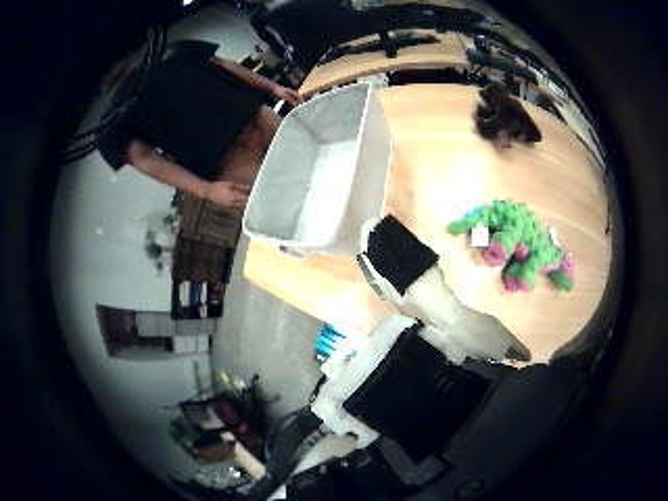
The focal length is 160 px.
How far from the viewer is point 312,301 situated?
1.246 feet

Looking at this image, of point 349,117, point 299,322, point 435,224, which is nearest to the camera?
point 435,224

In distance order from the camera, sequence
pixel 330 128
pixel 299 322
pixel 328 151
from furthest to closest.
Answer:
pixel 299 322 → pixel 328 151 → pixel 330 128

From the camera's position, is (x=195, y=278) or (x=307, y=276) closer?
(x=307, y=276)

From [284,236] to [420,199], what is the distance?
1.094ft

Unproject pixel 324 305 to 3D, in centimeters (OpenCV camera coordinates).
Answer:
(-1.5, 14.0, 35.9)

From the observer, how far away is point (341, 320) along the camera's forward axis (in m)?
0.33

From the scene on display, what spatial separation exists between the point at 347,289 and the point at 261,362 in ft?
6.36

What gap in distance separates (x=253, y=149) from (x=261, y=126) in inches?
3.79

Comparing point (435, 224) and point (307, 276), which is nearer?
point (435, 224)

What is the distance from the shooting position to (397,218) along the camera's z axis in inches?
12.17

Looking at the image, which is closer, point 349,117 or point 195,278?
point 349,117

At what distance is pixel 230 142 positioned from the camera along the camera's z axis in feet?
1.42

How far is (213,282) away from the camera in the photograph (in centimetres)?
197.7

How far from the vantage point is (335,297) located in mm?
349

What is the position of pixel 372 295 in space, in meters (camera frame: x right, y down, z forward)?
(0.084, 0.100, 0.308)

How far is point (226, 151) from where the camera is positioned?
1.443ft

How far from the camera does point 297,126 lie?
36.2cm

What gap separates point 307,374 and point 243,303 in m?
1.22

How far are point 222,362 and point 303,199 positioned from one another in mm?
3296

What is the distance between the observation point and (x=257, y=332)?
5.313 feet

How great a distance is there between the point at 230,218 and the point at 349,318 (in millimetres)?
2319

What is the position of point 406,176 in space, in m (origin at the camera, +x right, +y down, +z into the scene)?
(0.166, -0.155, 0.312)
